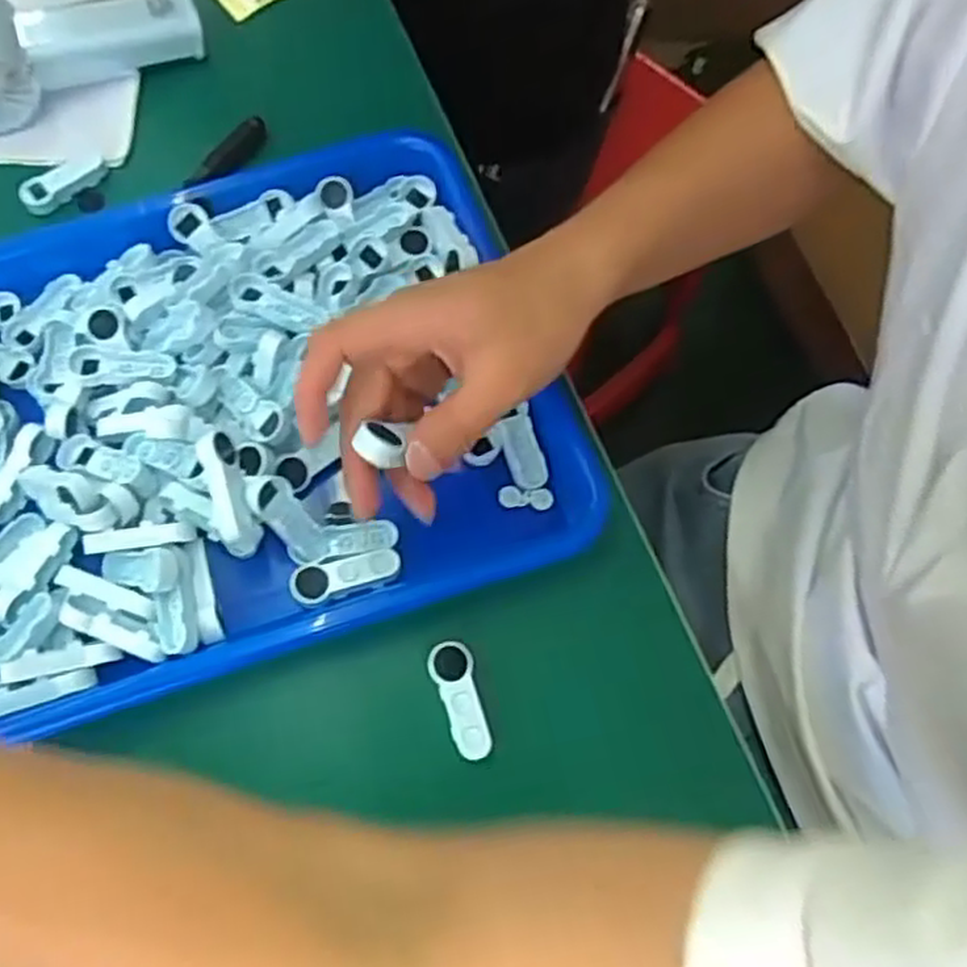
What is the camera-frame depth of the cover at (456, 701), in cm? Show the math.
Edge pixels: (443, 641), (482, 760)
Actual size across the line of sight ≈ 5.5 cm
Apparent size = √((482 − 443)² + (760 − 641)²) = 125 px
Focal length ≈ 830 px
Distance from the camera = focal length × actual size ÷ apparent size = 830 × 5.5 ÷ 125 = 36.5 cm
